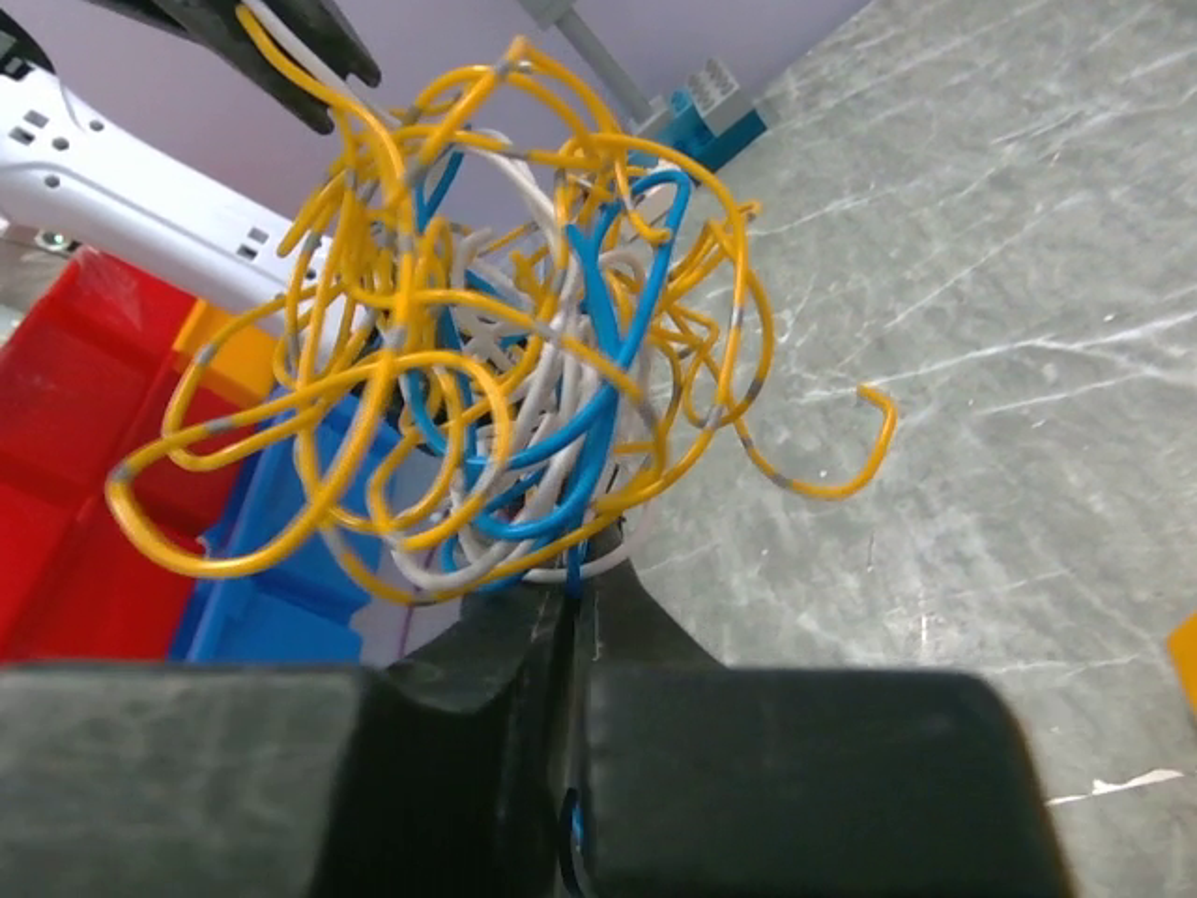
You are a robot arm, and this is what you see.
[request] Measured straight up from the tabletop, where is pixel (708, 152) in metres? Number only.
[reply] 0.016
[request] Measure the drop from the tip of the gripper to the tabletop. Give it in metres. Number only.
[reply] 0.172
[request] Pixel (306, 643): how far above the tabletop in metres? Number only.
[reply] 0.047
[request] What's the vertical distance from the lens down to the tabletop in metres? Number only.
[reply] 0.265
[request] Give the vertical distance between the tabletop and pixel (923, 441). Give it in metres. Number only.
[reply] 0.000
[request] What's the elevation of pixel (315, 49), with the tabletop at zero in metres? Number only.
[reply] 0.259
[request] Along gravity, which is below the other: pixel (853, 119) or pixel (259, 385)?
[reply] pixel (853, 119)
